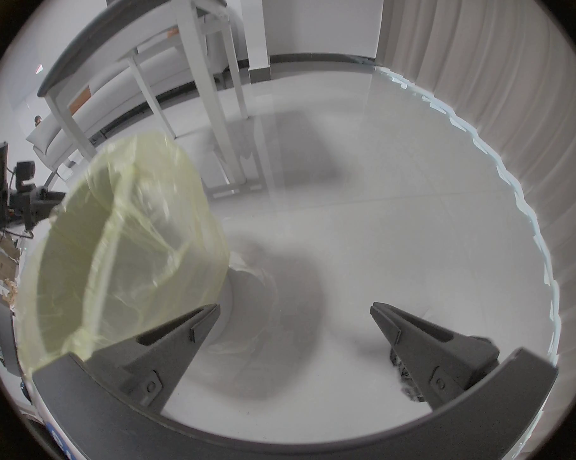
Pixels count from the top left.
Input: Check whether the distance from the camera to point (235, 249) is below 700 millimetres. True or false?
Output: true
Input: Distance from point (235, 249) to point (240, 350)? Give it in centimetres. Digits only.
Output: 18.7
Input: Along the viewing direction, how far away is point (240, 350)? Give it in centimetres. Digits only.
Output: 23.4
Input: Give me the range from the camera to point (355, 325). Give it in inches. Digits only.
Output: 9.4
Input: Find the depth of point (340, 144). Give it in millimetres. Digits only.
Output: 447
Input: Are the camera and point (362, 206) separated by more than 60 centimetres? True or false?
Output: false
